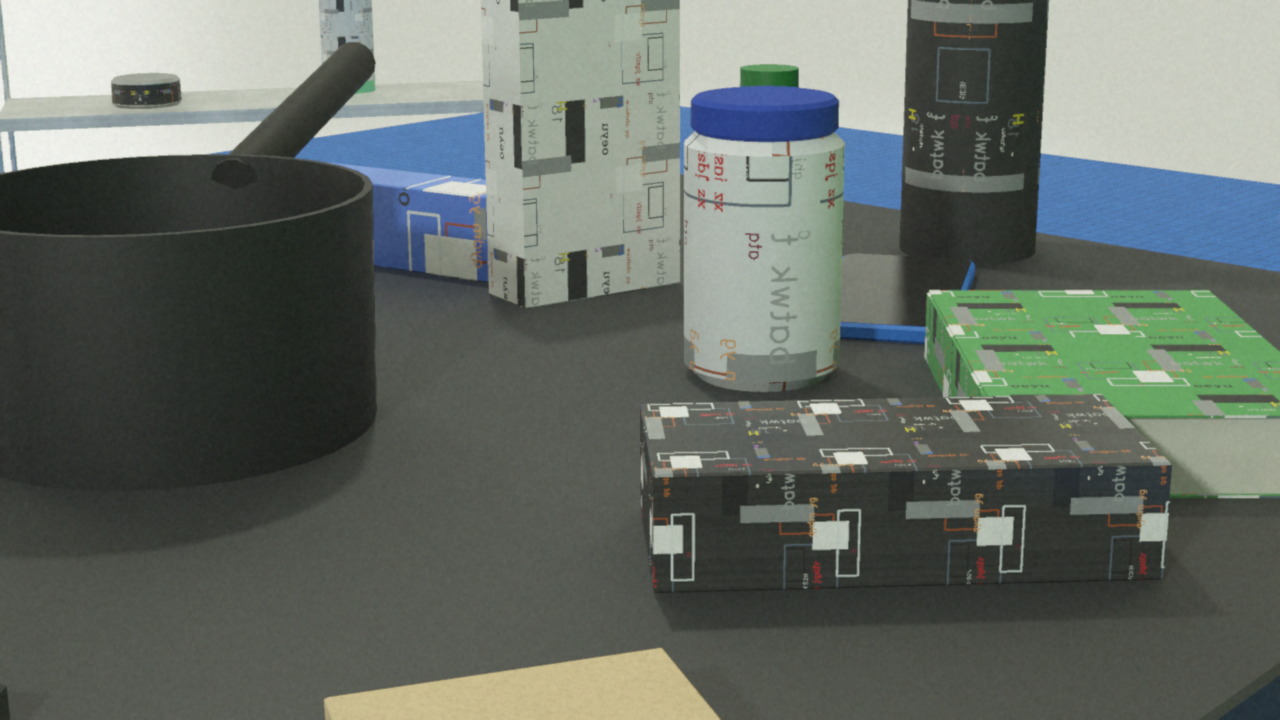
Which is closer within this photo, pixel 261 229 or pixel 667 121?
pixel 261 229

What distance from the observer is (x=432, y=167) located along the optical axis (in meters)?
5.50

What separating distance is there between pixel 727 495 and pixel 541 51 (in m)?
0.38

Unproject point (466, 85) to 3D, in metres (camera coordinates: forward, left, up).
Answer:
(2.492, 0.232, 0.367)

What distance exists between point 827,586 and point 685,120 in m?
5.82

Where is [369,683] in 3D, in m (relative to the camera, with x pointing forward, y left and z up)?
(0.525, 0.076, -0.091)

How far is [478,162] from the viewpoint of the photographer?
557.4 centimetres

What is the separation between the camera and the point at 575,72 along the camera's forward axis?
2.999 feet

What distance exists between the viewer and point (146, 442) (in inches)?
26.52

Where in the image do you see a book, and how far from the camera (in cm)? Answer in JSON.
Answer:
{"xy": [1132, 361], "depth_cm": 72.3}

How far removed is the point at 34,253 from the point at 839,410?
0.941ft

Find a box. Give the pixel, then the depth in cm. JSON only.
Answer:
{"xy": [899, 493], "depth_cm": 58.0}

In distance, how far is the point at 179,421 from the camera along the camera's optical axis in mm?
674

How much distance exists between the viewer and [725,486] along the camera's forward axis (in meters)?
0.58

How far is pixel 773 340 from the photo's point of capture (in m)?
0.78

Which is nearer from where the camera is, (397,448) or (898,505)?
(898,505)

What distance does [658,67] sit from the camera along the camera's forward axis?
94.1cm

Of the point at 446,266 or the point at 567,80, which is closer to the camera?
the point at 567,80

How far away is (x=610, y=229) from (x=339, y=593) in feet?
1.29
